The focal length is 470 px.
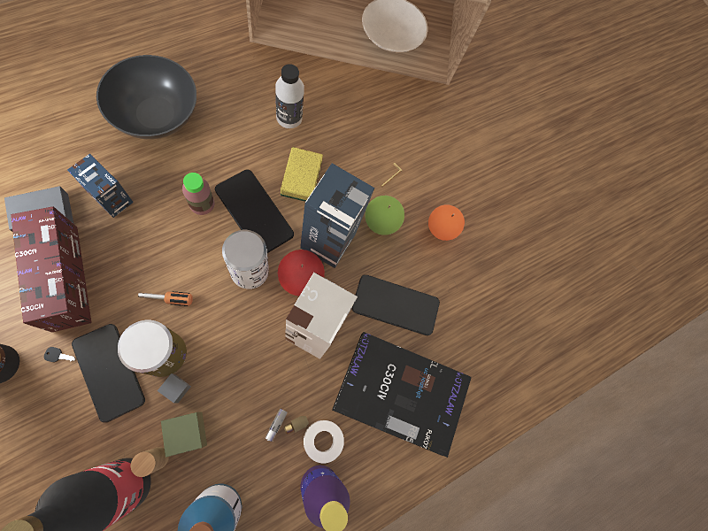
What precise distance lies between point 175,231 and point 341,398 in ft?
1.337

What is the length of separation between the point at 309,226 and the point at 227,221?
0.644 feet

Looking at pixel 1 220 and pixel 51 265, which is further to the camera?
pixel 1 220

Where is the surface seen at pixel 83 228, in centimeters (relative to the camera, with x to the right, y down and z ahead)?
(-46.3, -6.3, 80.4)

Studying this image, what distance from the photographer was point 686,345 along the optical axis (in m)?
1.047

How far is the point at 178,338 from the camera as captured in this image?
723mm

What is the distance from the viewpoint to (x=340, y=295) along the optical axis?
2.066ft

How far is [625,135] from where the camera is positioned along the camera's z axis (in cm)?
103.0

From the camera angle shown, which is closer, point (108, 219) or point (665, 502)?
point (665, 502)

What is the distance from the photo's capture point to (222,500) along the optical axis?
617 millimetres

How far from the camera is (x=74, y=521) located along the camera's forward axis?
1.612ft

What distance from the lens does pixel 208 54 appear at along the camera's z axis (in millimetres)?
938

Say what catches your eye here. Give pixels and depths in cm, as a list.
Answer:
- battery (275, 425): 74.5 cm
- bottle (325, 498): 56.5 cm
- bowl (147, 96): 88.7 cm
- screwdriver (171, 297): 77.2 cm

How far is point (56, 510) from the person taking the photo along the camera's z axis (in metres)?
0.474

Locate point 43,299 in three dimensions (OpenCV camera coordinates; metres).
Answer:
(-0.448, 0.049, 0.678)

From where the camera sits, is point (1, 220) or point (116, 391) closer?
point (116, 391)

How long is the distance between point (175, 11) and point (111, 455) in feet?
2.765

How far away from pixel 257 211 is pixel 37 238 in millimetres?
338
